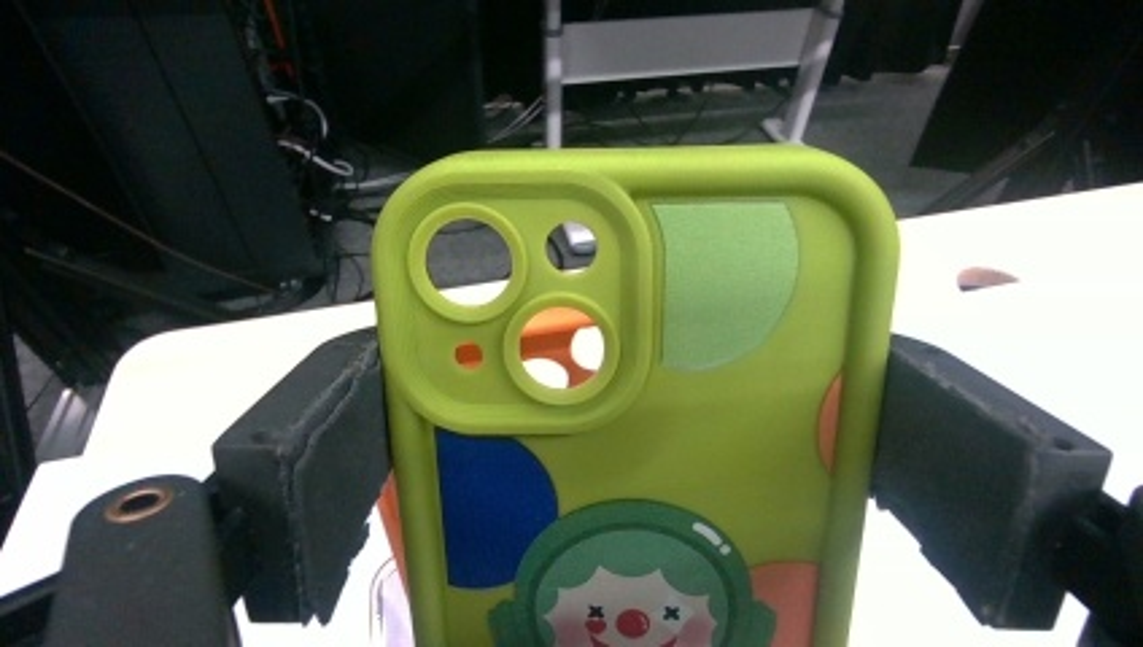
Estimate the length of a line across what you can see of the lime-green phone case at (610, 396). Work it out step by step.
Real size: about 6.6 cm
Edges: (386, 396), (877, 396)
Size in the image = 877 - 386 = 491 px
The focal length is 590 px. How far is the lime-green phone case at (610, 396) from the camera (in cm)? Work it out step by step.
Distance from the camera = focal length * real size / size in the image = 590 * 6.6 / 491 = 7.9 cm
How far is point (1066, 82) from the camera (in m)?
1.261
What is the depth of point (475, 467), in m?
0.082
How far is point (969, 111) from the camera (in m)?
1.356
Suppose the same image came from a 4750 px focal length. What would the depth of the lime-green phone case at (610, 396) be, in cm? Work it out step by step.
Distance from the camera = focal length * real size / size in the image = 4750 * 6.6 / 491 = 63.8 cm
